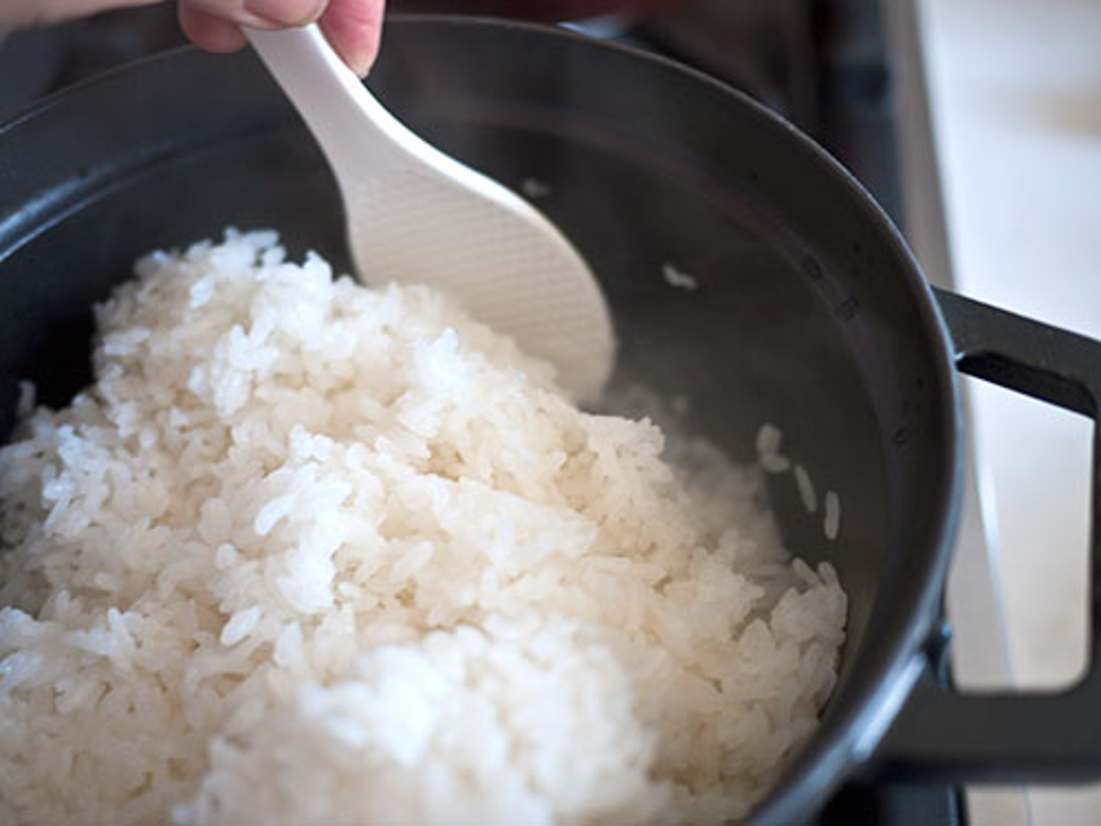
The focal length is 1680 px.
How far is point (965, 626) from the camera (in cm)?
43.4
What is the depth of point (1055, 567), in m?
0.465
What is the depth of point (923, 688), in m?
0.318
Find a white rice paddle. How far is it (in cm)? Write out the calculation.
Location: (443, 219)
Edges: (249, 34), (606, 373)
Size in the image = √((606 - 249)² + (373 - 34)²) = 492 px
Real size ≈ 12.5 cm
Depth = focal length · real size / size in the image = 1680 · 12.5 / 492 = 42.7 cm
